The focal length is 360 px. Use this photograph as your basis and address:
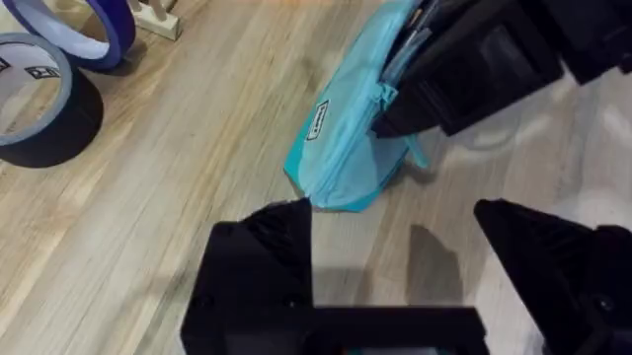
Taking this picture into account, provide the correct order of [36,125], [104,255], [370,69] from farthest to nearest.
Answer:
[104,255] > [36,125] > [370,69]

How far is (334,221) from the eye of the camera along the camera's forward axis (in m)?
0.299

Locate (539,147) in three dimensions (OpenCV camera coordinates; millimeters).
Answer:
(210, -31, 333)

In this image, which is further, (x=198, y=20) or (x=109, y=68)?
(x=198, y=20)

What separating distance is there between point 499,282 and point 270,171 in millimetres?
211

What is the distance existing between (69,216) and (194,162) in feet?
0.340

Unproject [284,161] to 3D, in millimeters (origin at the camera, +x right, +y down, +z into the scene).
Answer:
(-24, -17, 309)

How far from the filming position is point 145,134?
30.8cm

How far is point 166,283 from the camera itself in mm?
276

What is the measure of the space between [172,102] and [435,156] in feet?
0.786

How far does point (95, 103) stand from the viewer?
29.9cm

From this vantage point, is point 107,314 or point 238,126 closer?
point 107,314

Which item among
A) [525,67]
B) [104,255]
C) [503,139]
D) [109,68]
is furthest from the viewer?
[503,139]

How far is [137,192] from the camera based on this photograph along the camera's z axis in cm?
29.4

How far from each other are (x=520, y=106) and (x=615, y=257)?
0.798 ft

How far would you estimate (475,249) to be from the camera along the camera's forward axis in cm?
30.1

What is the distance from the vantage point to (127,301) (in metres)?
0.270

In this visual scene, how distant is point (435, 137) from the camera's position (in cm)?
32.8

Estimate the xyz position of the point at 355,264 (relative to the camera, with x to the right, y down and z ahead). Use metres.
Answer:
(0.034, 0.068, 0.290)

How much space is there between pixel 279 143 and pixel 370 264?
0.129 m

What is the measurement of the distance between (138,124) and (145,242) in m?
0.102

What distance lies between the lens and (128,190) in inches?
11.56

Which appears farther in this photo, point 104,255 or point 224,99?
point 224,99
